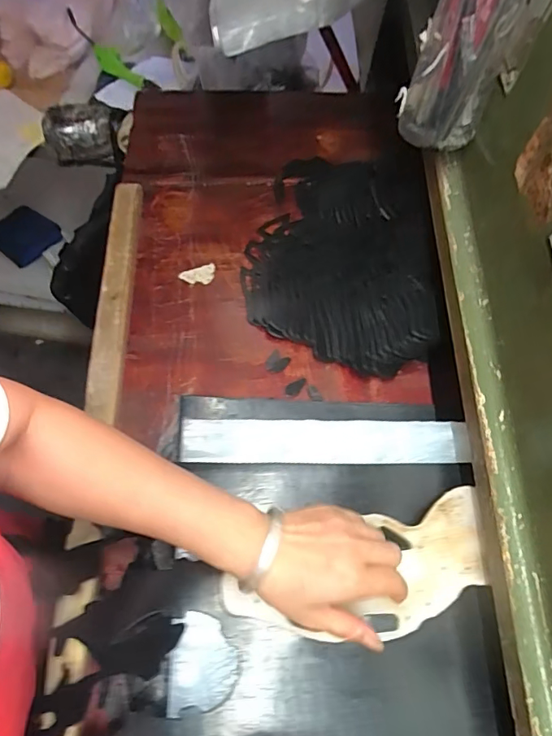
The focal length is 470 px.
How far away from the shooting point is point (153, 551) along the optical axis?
16.94 inches

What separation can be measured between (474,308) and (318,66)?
70.7 centimetres

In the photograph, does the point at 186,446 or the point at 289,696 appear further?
the point at 186,446

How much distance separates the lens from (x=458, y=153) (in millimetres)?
528

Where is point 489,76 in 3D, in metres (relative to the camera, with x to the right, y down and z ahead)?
(0.184, -0.251, 0.468)

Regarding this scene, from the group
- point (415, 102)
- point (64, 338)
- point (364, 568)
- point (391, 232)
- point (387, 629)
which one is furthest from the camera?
point (64, 338)

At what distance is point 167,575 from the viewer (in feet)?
1.246

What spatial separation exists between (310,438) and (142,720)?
27.7 centimetres

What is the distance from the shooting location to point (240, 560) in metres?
0.318

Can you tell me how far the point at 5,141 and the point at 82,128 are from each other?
11.59 inches

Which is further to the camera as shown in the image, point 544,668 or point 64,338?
point 64,338

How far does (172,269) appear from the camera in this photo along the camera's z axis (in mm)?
595

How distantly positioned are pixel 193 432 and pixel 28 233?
108.3 cm

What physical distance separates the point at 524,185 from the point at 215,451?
0.343 m

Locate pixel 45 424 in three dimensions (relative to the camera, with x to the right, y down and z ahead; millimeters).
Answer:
(-166, 41, 322)

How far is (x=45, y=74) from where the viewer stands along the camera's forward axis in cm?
101.9

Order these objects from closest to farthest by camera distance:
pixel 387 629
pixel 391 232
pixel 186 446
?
1. pixel 387 629
2. pixel 186 446
3. pixel 391 232

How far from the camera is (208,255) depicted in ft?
1.992

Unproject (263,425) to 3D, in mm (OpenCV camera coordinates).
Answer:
(-14, 59, 458)

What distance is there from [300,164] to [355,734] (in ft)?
2.151

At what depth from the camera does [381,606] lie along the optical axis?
0.362 meters

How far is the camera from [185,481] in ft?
1.109

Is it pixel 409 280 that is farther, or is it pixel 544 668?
pixel 409 280
